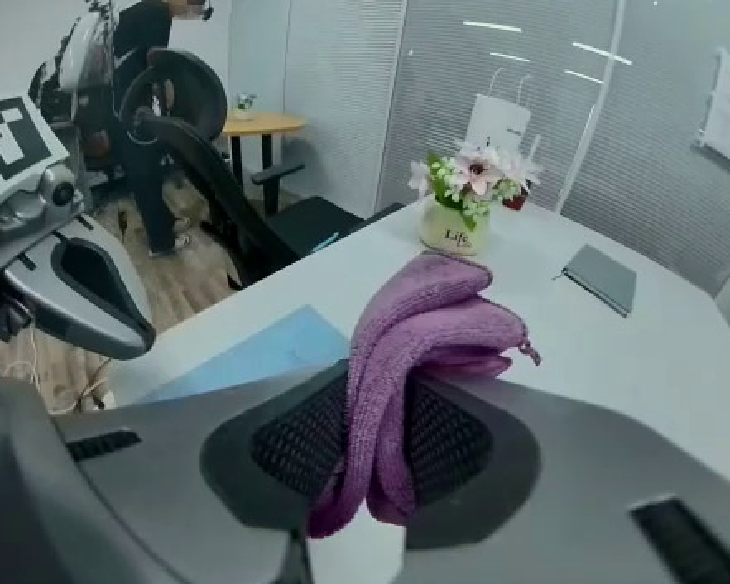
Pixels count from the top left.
100 cm: is pixel (290, 105) farther than that from the camera?
Answer:
yes
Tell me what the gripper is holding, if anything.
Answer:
The gripper is holding a purple cloth between its jaws.
depth from camera for pixel (469, 186)
Reply in plain English.
Answer:
It's roughly 30.9 cm from the lens.
I want the one farther from the camera, the cloth seen at (413, 326) or pixel (365, 303). Reply in plain English.
Answer:
Pixel (365, 303) is farther.
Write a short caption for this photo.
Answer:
A robot gripper holds a purple cloth over a white table with a flower pot and a grey notebook.
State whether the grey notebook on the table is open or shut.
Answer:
Shut
What's the length of the vector from pixel (561, 205) to the cloth seen at (413, 326)? Reply in plain English.
Answer:
roughly 140.5 cm
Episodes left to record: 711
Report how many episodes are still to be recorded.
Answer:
711 episodes
